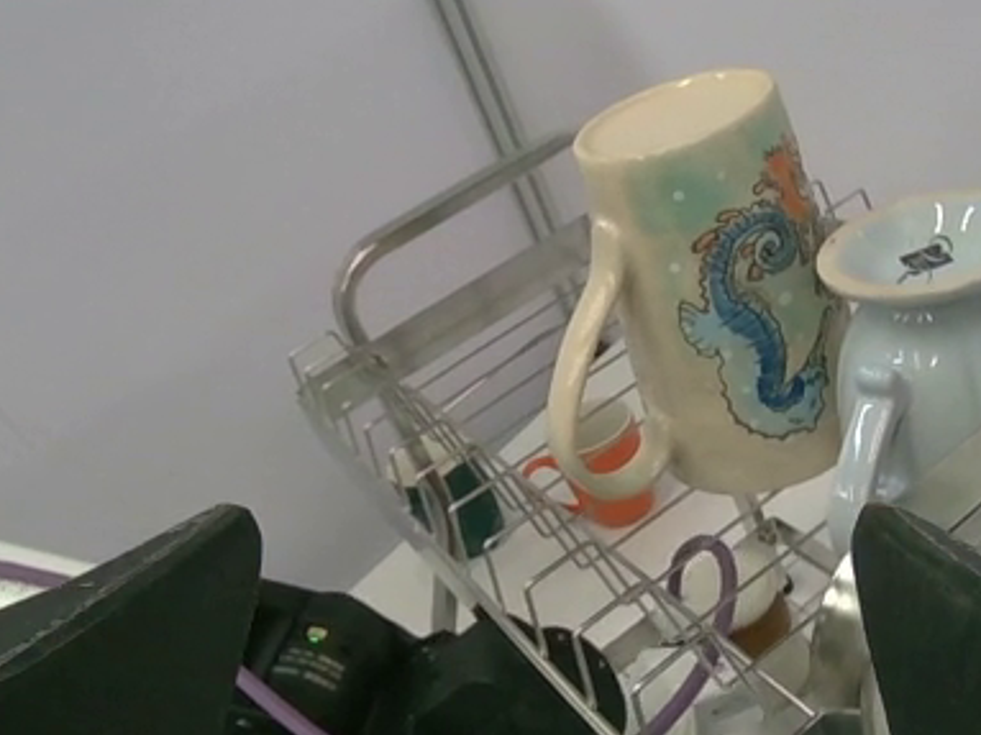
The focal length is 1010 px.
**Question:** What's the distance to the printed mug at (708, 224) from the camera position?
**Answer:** The camera is 33.2 cm from the printed mug at (708, 224).

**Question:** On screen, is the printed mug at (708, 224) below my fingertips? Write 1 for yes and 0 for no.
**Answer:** 0.

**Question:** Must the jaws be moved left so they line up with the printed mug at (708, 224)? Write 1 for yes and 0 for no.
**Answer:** 0

